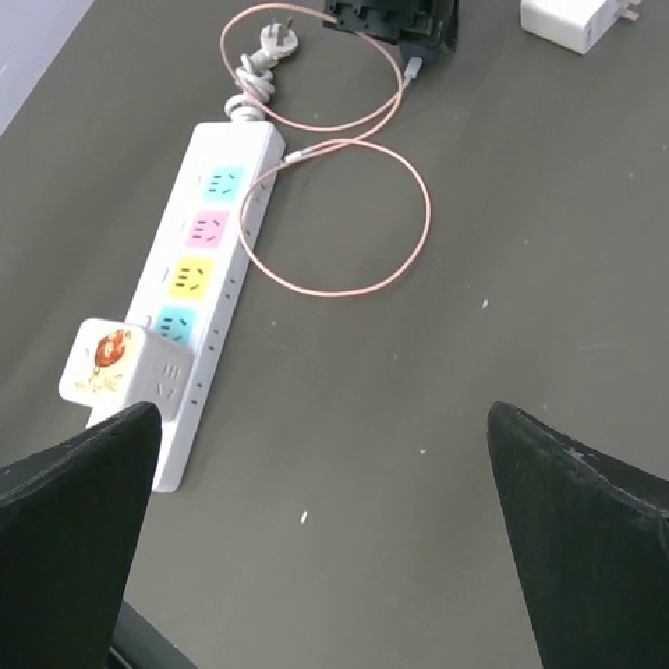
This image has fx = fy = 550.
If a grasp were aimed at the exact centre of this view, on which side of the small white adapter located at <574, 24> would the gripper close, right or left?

left

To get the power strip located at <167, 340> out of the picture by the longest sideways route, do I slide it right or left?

right

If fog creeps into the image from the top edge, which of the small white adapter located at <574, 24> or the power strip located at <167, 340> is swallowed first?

the small white adapter

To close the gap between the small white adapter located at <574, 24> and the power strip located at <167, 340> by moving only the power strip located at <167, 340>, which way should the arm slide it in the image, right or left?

right

